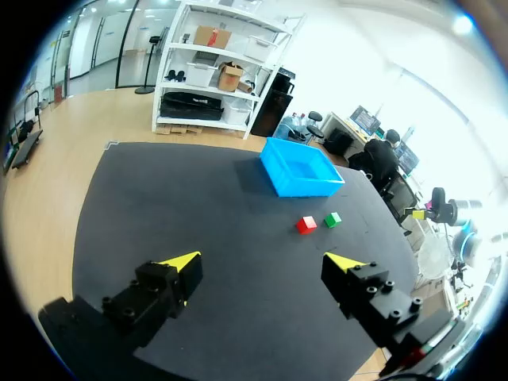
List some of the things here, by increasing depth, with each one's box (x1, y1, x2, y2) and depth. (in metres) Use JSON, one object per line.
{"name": "red cube", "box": [296, 216, 317, 234], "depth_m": 0.354}
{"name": "green cube", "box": [325, 212, 341, 229], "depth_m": 0.411}
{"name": "blue plastic bin", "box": [260, 137, 344, 197], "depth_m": 0.526}
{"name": "white metal shelf", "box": [158, 80, 260, 102], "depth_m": 1.081}
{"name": "white plastic storage box", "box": [185, 63, 217, 87], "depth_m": 1.145}
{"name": "brown cardboard box", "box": [217, 62, 244, 92], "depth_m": 1.222}
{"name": "black office chair", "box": [380, 172, 418, 237], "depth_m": 1.360}
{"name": "wooden pallet", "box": [156, 125, 202, 135], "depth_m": 1.451}
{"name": "black case", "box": [160, 92, 224, 121], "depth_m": 1.469}
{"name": "white plastic storage box", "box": [222, 97, 251, 125], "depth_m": 1.674}
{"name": "white metal shelf", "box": [156, 116, 247, 131], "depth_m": 1.721}
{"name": "black stand", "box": [135, 36, 160, 94], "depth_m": 1.794}
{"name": "black office chair", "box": [306, 111, 325, 145], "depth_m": 2.306}
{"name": "computer monitor", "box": [351, 106, 380, 136], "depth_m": 2.372}

